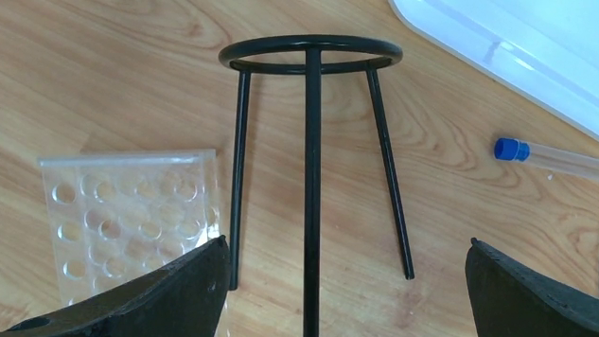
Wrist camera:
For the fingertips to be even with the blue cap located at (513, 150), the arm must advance 9.0 cm.
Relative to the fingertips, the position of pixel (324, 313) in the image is lower.
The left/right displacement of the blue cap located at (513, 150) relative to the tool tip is 9.4 cm right.
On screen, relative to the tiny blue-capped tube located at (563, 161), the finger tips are lower.
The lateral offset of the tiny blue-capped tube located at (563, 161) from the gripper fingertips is 12.9 cm right.
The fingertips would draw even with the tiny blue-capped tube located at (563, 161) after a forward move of 9.3 cm.
